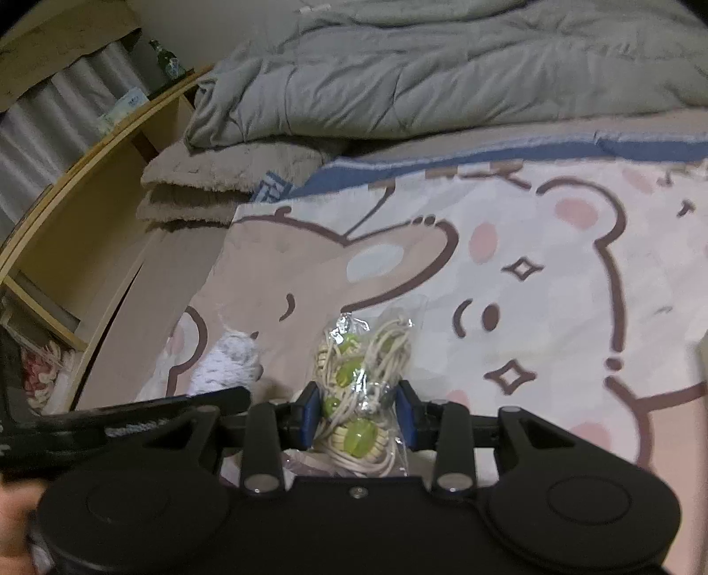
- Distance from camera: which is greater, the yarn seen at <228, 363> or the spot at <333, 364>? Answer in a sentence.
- Of the two, the yarn seen at <228, 363> and the spot at <333, 364>, the farther is the yarn seen at <228, 363>.
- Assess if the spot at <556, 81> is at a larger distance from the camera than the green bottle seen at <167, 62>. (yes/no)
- no
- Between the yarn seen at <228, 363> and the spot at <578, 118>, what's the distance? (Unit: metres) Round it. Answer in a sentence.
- Measured in 3D, the distance from the yarn seen at <228, 363> to the spot at <578, 118> is 0.59 metres.
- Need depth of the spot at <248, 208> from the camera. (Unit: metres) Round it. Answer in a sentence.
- In this image, the depth of the spot at <248, 208> is roughly 0.49 metres.
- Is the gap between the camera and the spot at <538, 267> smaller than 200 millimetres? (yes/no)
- no
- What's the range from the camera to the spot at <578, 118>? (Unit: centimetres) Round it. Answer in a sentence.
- The estimated depth of the spot at <578, 118> from the camera is 39 centimetres.
